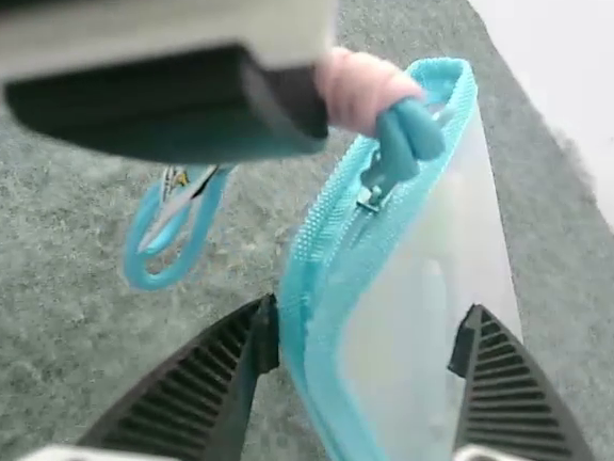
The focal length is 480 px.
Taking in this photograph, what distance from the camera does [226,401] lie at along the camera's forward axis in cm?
9.2

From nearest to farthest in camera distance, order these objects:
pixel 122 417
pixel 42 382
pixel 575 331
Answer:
pixel 122 417 < pixel 42 382 < pixel 575 331

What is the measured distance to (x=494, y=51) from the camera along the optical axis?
43.8 cm

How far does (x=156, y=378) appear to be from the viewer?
0.309ft

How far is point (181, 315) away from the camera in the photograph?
9.36 inches

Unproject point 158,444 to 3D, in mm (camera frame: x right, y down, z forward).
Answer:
(-24, 35, 80)

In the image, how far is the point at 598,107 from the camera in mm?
399

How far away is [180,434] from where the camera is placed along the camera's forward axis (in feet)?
0.270

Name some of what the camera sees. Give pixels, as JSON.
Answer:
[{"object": "pouch", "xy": [414, 289]}]

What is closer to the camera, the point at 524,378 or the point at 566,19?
the point at 524,378

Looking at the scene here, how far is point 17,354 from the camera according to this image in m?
0.204

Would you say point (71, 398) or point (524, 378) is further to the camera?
point (71, 398)

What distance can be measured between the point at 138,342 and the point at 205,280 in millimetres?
44

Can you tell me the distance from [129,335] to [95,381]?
0.023m

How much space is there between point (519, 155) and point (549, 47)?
0.116 metres

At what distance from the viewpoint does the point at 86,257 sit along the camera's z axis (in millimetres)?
229

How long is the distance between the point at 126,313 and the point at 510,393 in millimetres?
183

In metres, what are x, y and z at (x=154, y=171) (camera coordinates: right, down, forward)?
(-0.083, -0.032, 0.260)
